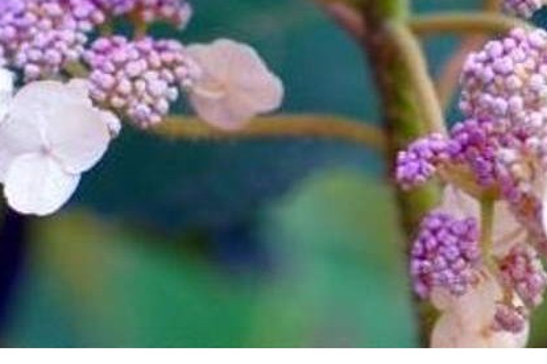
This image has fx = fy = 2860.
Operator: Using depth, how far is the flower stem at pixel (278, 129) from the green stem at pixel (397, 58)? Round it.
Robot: About 0.03 meters.
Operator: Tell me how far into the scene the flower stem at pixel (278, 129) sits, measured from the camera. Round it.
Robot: About 0.52 meters.
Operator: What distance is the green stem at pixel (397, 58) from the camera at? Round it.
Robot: About 0.51 meters.
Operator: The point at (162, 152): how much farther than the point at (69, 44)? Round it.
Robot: About 0.13 meters.
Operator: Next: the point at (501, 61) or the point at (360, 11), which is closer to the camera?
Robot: The point at (501, 61).
